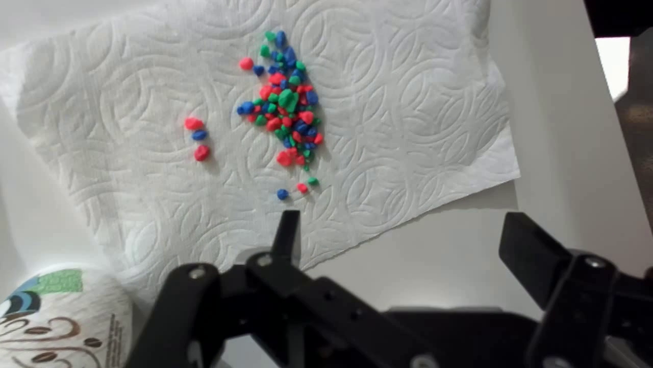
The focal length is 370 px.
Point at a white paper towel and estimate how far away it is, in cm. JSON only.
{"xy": [105, 85], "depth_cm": 19.5}
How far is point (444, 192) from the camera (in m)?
0.288
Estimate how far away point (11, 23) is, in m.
0.176
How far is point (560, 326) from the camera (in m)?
0.080
